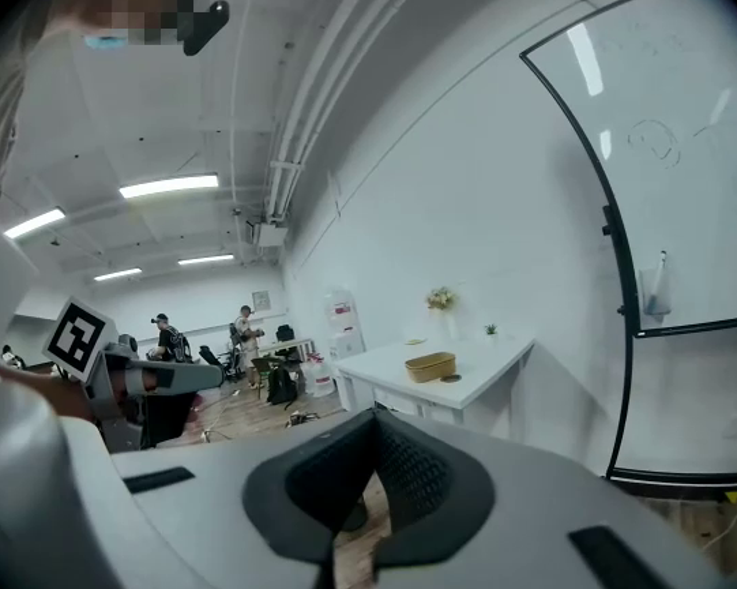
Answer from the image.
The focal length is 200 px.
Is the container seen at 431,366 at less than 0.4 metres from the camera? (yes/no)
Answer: no
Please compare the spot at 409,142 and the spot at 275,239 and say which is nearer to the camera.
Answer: spot at 409,142
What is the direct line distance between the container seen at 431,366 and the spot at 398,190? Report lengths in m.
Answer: 1.25
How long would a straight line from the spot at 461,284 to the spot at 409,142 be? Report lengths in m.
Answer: 1.02
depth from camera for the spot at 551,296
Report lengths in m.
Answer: 0.68
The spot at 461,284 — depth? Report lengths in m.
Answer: 1.07
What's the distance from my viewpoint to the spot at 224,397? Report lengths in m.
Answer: 3.08
